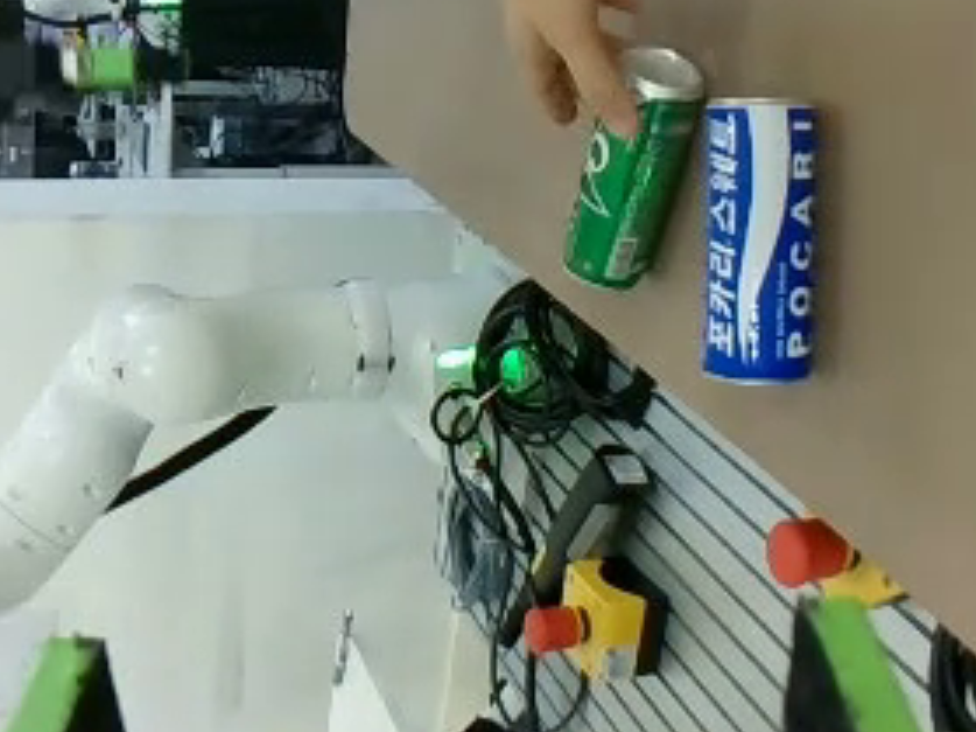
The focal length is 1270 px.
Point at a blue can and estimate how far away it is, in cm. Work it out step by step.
Location: (764, 145)
Opposite edges: (760, 99), (760, 383)
Size in pixels = 383 - 99 = 284 px
Actual size ≈ 13.1 cm
Depth = focal length · actual size / size in pixels = 1270 · 13.1 / 284 = 58.6 cm
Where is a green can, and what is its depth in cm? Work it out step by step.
Location: (631, 173)
Opposite edges: (594, 281), (670, 51)
Size in pixels = √((670 - 594)² + (281 - 51)²) = 242 px
Actual size ≈ 13.9 cm
Depth = focal length · actual size / size in pixels = 1270 · 13.9 / 242 = 72.9 cm
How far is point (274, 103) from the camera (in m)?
3.567
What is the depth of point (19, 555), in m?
1.064
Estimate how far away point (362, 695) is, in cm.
205.8
